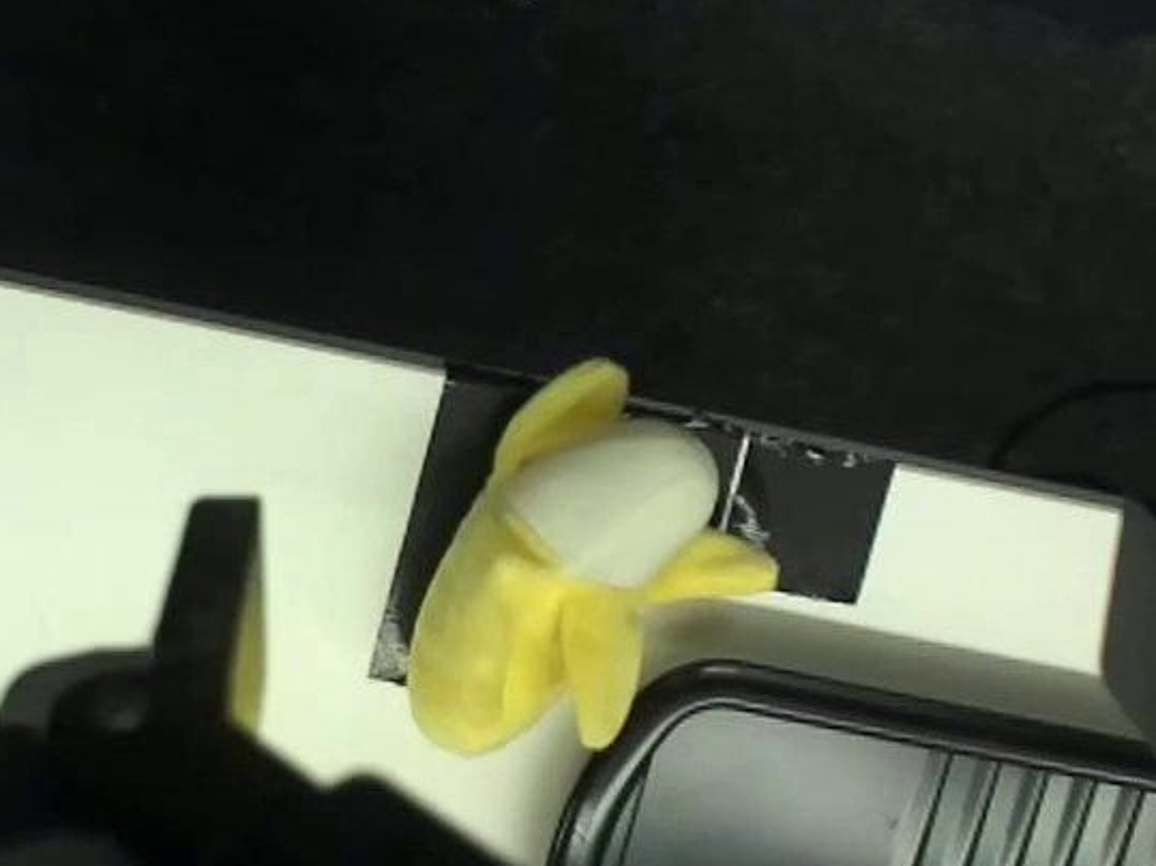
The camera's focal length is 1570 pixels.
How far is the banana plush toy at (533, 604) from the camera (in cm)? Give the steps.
Actual size ≈ 11.8 cm
Endpoints: (414, 717), (702, 444)
Size in the image = √((702 - 414)² + (717 - 444)²) = 397 px
Depth = focal length · actual size / size in the image = 1570 · 11.8 / 397 = 46.7 cm
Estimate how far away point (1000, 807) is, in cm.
53.3
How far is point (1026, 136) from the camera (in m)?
1.264
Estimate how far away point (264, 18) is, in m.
1.267
